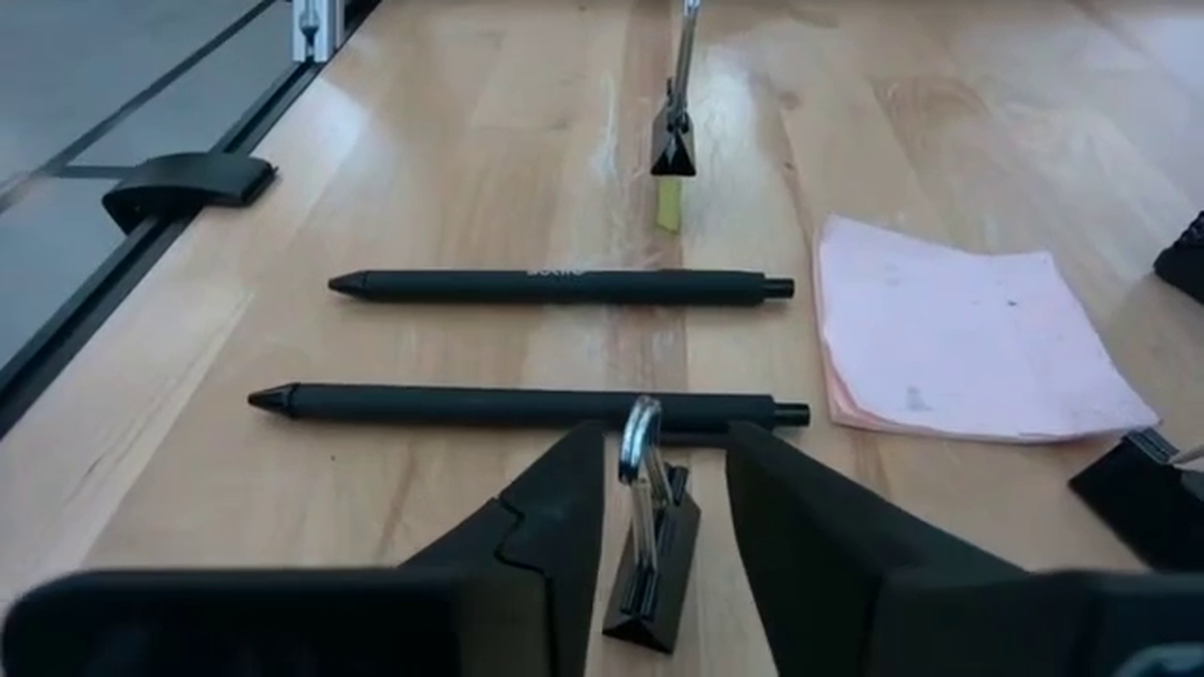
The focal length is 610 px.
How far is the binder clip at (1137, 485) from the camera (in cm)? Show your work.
Real span ~ 2.7 cm
Endpoints: (1137, 431), (1137, 553)
Span in pixels = 553 - 431 = 122 px
Depth = focal length * real span / span in pixels = 610 * 2.7 / 122 = 13.5 cm
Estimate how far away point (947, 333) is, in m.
0.177
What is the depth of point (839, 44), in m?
0.323
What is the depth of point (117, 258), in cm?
21.3
